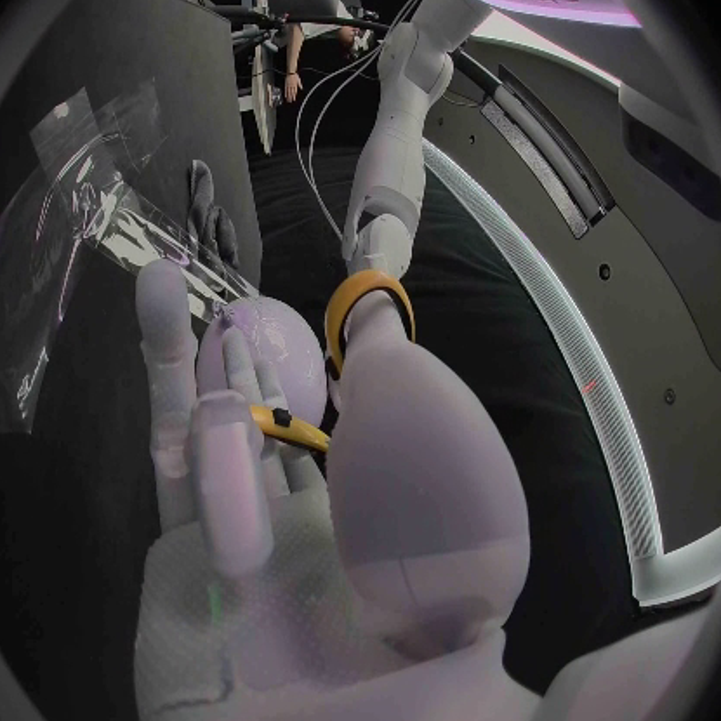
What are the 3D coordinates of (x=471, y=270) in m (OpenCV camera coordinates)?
(0.720, -0.469, 1.388)

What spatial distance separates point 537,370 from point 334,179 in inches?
72.69

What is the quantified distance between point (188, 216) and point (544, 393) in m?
1.480

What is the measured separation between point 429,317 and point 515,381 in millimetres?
516

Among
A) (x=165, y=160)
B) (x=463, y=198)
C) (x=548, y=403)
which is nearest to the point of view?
(x=165, y=160)

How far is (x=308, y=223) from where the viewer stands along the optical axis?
1384mm

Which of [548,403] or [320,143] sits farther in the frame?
[320,143]

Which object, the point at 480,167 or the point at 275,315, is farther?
the point at 480,167

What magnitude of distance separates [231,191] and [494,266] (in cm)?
161.1

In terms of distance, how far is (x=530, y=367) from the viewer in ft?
3.616

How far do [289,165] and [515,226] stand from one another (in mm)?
1941

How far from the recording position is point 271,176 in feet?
5.690

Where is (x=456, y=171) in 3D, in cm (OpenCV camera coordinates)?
(89.2, -138.4, 180.1)

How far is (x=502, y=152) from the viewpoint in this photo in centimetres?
130.8

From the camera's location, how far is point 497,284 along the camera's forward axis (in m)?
1.369

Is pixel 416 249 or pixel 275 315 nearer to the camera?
pixel 275 315

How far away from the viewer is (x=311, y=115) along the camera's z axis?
1.921 metres

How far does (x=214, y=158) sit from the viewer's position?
31.3 cm

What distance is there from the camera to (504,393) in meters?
1.018

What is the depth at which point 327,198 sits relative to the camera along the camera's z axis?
156.7cm

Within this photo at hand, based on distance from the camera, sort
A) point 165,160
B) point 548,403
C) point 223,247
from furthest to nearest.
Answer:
point 548,403, point 223,247, point 165,160

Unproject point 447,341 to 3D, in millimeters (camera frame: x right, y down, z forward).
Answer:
(425, -77, 1106)

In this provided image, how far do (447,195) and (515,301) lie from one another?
1.053 meters
